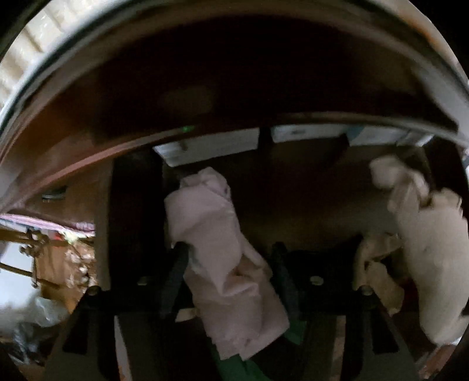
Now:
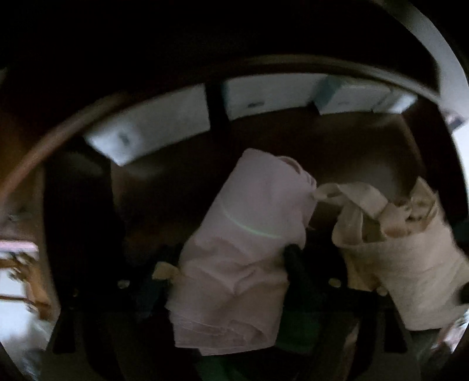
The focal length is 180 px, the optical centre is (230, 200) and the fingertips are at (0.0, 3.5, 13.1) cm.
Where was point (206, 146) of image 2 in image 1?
[251, 164]
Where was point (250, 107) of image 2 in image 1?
[293, 134]
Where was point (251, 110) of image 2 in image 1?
[293, 137]
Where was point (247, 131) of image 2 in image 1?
[287, 153]
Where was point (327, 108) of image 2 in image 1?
[356, 140]
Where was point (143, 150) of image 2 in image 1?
[196, 157]
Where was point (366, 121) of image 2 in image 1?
[388, 153]
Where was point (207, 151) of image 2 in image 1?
[252, 168]
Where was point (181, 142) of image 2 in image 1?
[231, 155]
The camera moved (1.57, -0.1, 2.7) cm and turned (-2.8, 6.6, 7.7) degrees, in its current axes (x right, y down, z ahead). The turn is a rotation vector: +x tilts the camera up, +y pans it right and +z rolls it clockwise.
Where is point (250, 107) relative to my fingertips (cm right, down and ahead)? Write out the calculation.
Match in image 1: (293, 134)
Lens distortion: too large to triangulate
Depth ~ 13.6 cm
Right of the camera ~ 1.7 cm
Down from the camera ~ -7.9 cm
From the fingertips = (right, down, depth) - fingertips = (1.7, -7.9, 13.6) - (0.0, 3.5, 13.1) = (1.7, -11.4, 0.5) cm
Is that point where the fingertips would close? no
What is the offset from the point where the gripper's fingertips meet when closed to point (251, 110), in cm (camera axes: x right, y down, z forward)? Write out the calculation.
Match in image 1: (293, 137)
Lens distortion: small
Corrected for the turn = (293, 137) rotated by (2.8, -6.6, -7.7) degrees = (262, 123)
Shift in y = 123 - 110 = 13 px
Pixels from centre = 123 - 200 = -77 px
Depth = (focal length * move down - pixels from centre * move ahead) / shift = (180 * (-0.1) - (-77) * 2.7) / 13 = (-18 - (-207.9)) / 13 = 189.9 / 13 = 14.6 cm
Right of the camera ~ 1.9 cm
Down from the camera ~ -8.0 cm
From the fingertips = (right, down, depth) - fingertips = (1.9, -8.0, 14.6) - (0.0, 3.5, 13.1) = (1.9, -11.5, 1.5) cm
Is that point where the fingertips would close? no
